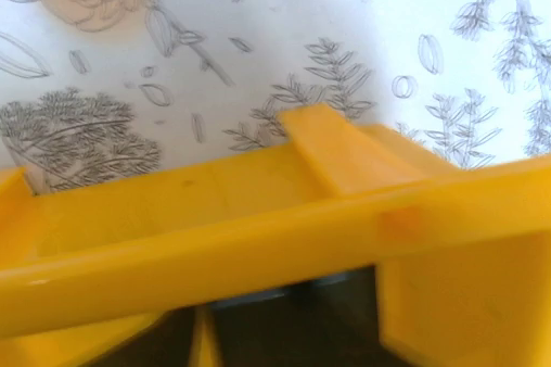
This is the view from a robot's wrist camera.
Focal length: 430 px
the fern-printed table cover @ [86, 83] lateral side = left
the fern-printed table cover @ [86, 83] depth value = 11.9 centimetres
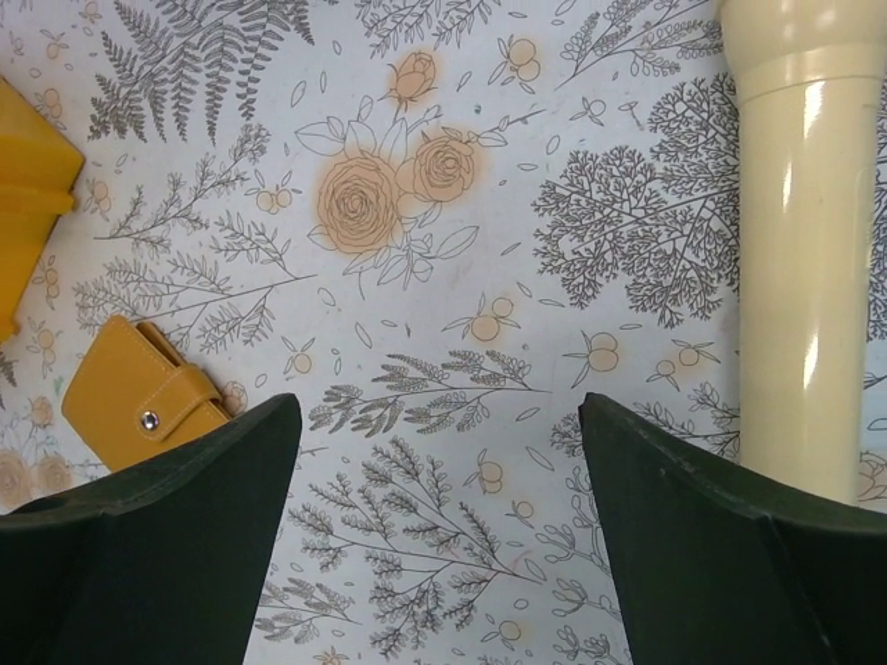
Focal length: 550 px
the yellow bin @ [42, 165] lateral side = left
the cream cylinder @ [805, 58] depth value = 14.5 centimetres
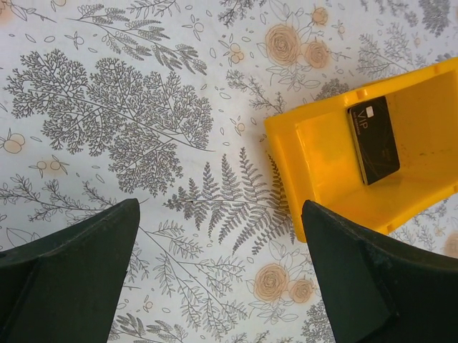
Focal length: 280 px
the black credit card @ [374, 141] lateral side = right
the yellow bin @ [310, 139] depth value = 29.0 centimetres
